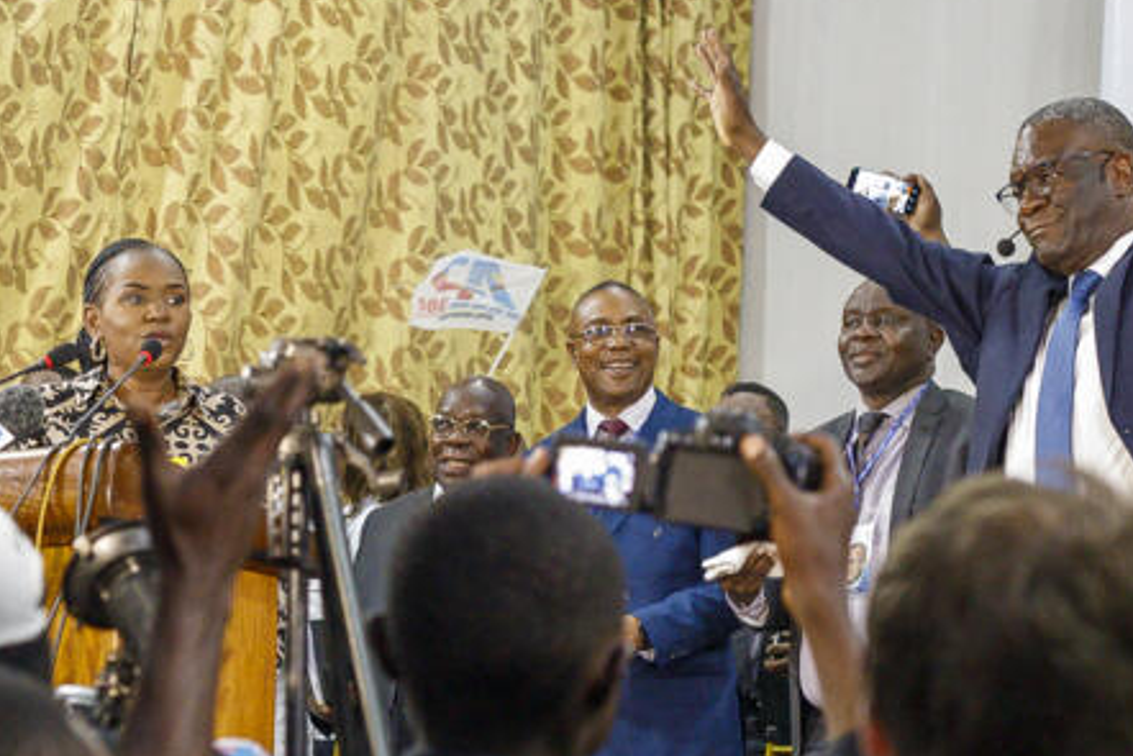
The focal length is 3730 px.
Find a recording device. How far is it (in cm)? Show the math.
Position in the image: (683, 472)
Edges: (552, 472), (824, 475)
Apparent span = √((824 − 552)² + (475 − 472)²) = 272 px
Physical span ≈ 23.8 cm
Depth = focal length × physical span / apparent span = 3730 × 23.8 / 272 = 326.4 cm
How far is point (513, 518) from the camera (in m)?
3.087
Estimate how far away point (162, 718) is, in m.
3.077
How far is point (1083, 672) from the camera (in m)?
2.661
